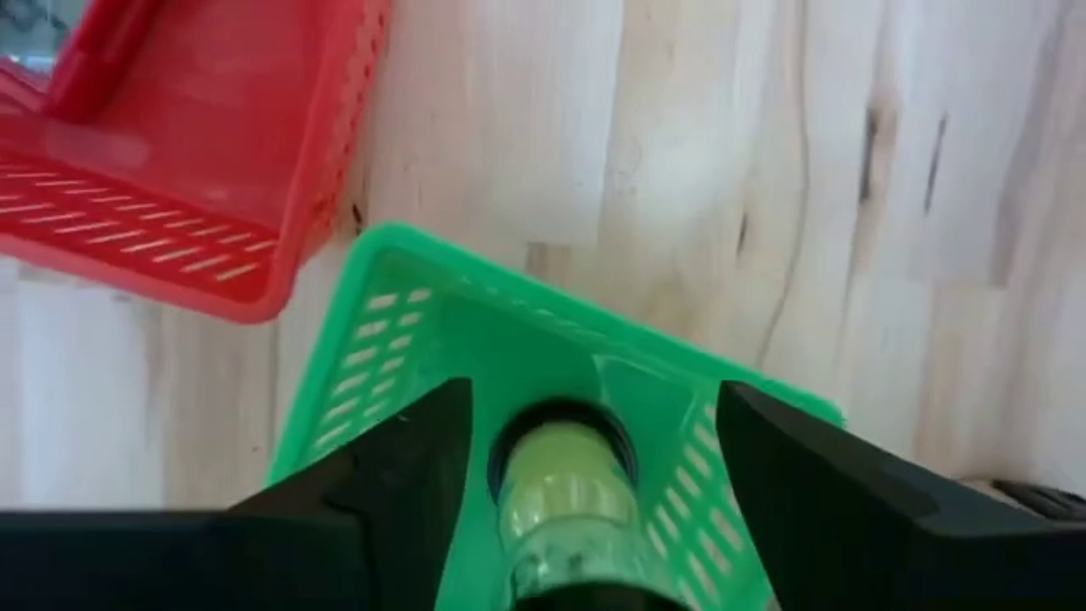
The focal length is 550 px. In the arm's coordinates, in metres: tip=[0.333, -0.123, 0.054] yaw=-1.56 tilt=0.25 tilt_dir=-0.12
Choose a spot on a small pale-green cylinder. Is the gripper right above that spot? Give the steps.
Small pale-green cylinder: pixel (557, 496)
Where the gripper would land: (572, 348)
Offset right in the image ≈ -0.007 m
Offset up in the image ≈ -0.024 m
Image right, in the arm's axes = (cos(yaw), sin(yaw)) = (cos(-1.56), sin(-1.56)) = (0.011, -1.000)
Image up, in the arm's axes = (-sin(yaw), cos(yaw)) = (1.000, 0.011)
Move = offset right × image right + offset up × image up = -0.007 × (0.011, -1.000) + (-0.024) × (1.000, 0.011) = (-0.024, 0.007) m
New position = tip + move = (0.333, -0.123) + (-0.024, 0.007) = (0.309, -0.116) m
Distance to move = √((-0.024)² + 0.007²) = 0.025 m
Lined up (within 0.02 m)? 0.025 ≥ 0.02, so no
